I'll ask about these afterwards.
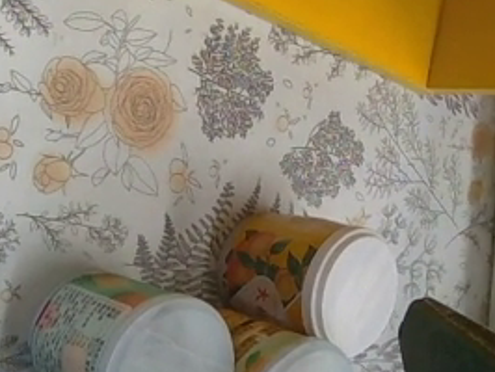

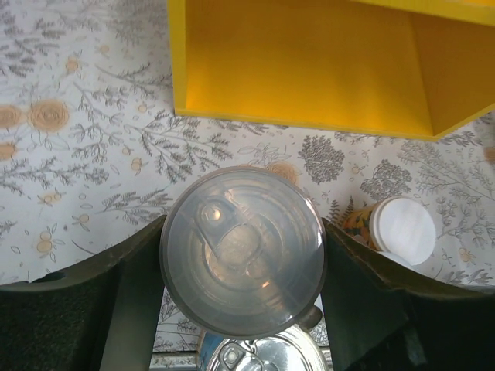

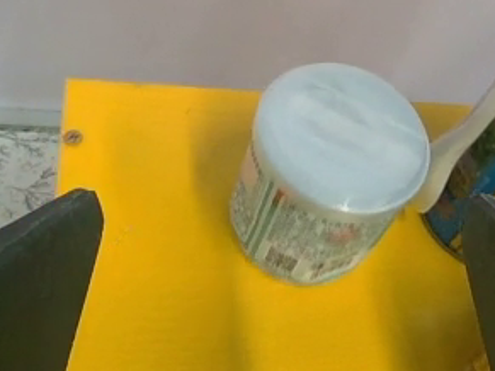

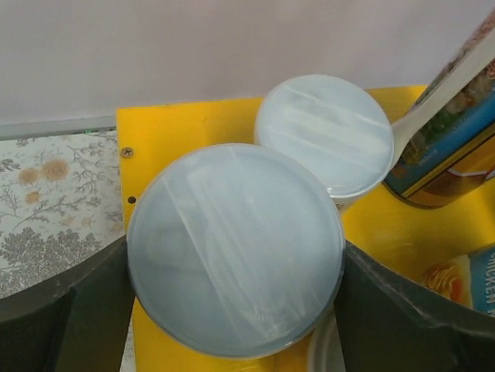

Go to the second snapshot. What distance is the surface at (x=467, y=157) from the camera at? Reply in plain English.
In camera coordinates, the surface at (x=467, y=157) has a depth of 41.3 centimetres.
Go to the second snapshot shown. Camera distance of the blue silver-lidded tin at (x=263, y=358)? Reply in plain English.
The blue silver-lidded tin at (x=263, y=358) lies at roughly 19.6 centimetres from the camera.
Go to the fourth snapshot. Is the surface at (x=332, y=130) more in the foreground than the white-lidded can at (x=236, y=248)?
No
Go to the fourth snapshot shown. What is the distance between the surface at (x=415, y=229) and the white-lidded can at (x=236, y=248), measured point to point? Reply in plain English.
Taking depth into account, the surface at (x=415, y=229) and the white-lidded can at (x=236, y=248) are 16.3 centimetres apart.
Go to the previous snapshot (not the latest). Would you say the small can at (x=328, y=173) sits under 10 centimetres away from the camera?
No
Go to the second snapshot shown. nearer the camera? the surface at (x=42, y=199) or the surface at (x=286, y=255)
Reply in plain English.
In the depth comparison of the surface at (x=42, y=199) and the surface at (x=286, y=255), the closer one is the surface at (x=286, y=255).
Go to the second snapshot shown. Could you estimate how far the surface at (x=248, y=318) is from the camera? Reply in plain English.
The image puts the surface at (x=248, y=318) at a depth of 10.5 centimetres.
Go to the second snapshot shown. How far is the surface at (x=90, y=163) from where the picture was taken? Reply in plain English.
Looking through the camera, the surface at (x=90, y=163) is about 31.3 centimetres away.
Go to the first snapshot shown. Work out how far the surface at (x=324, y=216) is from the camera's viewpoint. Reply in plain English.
The distance between the lens and the surface at (x=324, y=216) is 45.4 centimetres.
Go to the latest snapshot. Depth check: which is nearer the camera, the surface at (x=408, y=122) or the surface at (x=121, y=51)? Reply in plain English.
Of the surface at (x=408, y=122) and the surface at (x=121, y=51), the lower depth value goes to the surface at (x=408, y=122).
